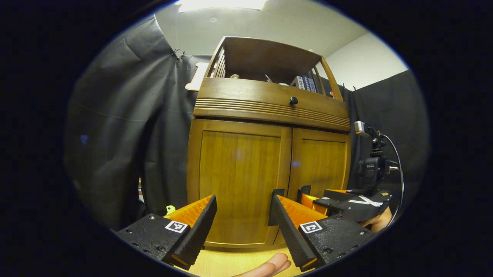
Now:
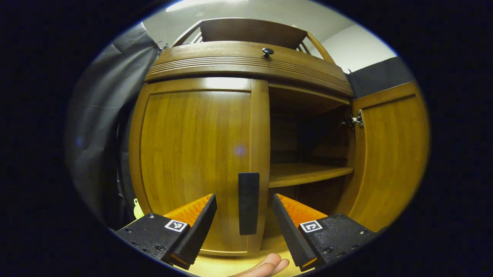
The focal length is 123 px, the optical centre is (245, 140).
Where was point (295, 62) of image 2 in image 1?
[311, 107]
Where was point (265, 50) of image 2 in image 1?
[291, 99]
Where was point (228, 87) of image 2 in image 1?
[266, 134]
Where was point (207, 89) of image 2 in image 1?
[252, 134]
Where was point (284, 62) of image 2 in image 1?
[304, 109]
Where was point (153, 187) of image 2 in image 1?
hidden
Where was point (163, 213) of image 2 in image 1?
hidden
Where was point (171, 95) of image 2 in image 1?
[223, 135]
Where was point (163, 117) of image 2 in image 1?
[219, 152]
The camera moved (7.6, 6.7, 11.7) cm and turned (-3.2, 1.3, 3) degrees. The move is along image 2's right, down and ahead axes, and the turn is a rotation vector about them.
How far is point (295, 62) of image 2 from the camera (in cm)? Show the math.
In image 1: (311, 107)
Lens distortion: too large to triangulate
Depth by eye ≈ 22.6 cm
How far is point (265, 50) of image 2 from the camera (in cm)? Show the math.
In image 1: (291, 99)
Lens distortion: too large to triangulate
Depth by eye ≈ 20.2 cm
